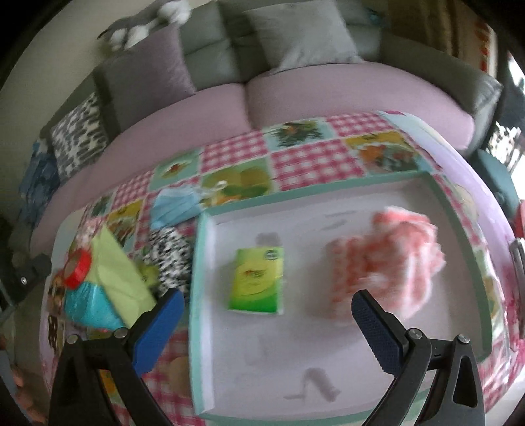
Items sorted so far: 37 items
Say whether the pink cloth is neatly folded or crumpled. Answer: The pink cloth is crumpled.
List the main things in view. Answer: tray, green pack, pink cloth, patchwork tablecloth, sofa, cushions
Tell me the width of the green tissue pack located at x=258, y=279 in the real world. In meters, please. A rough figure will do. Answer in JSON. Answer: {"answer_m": 0.05}
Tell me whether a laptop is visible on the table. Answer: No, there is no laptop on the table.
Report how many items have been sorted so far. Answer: So far, 37 items have been sorted.
